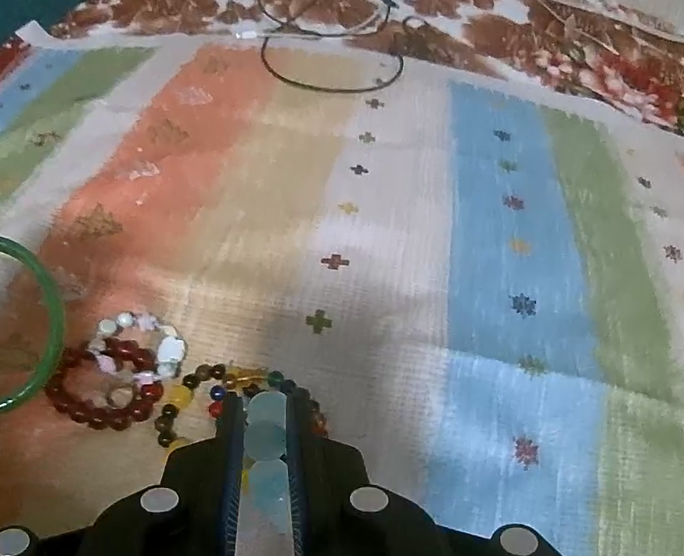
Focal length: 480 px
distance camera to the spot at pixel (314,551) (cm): 7
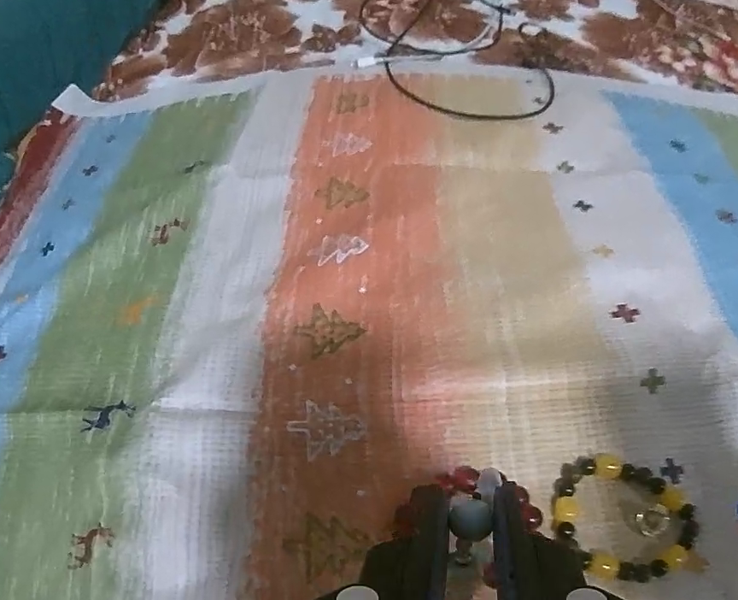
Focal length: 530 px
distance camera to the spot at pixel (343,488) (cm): 25
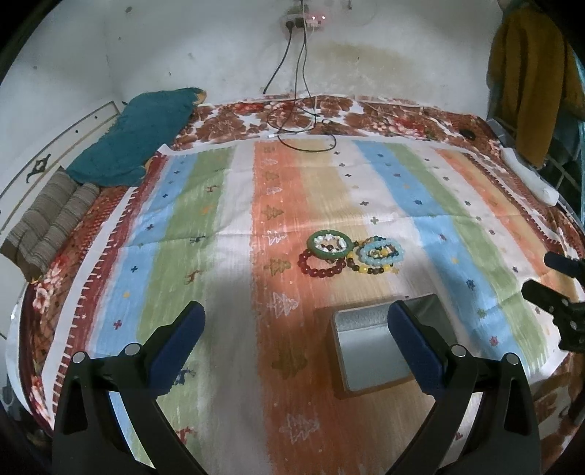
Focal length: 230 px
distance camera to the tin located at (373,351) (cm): 25
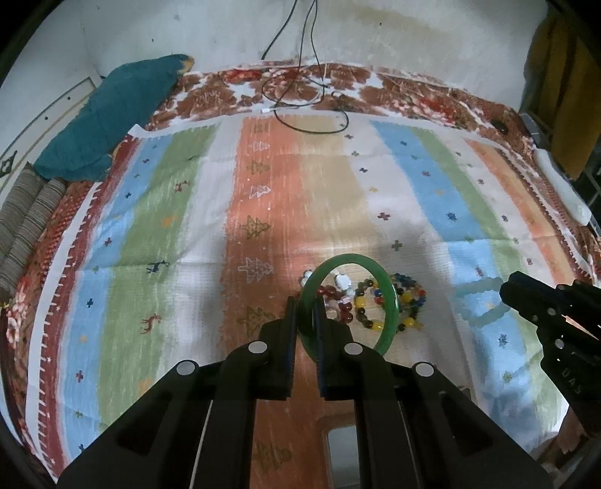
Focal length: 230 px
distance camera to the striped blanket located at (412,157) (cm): 44
